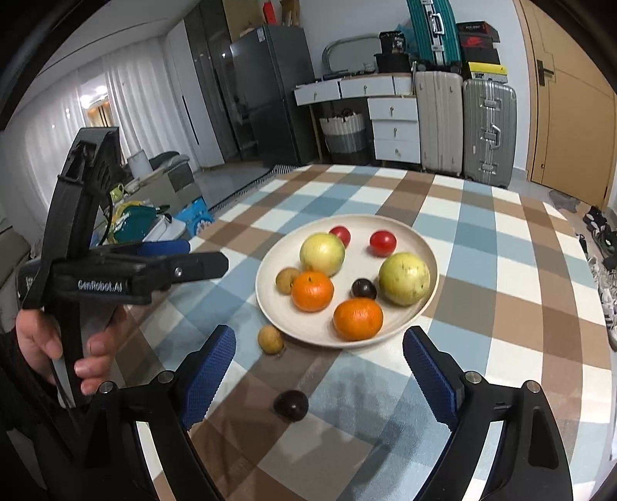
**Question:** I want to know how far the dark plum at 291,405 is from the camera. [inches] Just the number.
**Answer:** 6.0

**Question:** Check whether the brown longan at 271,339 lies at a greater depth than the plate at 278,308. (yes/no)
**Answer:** No

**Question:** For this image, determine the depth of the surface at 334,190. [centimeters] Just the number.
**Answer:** 46.4

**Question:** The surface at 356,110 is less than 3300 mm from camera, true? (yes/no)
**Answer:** Yes

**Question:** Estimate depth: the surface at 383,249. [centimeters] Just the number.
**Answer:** 26.9

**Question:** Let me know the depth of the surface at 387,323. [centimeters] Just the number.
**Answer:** 21.0

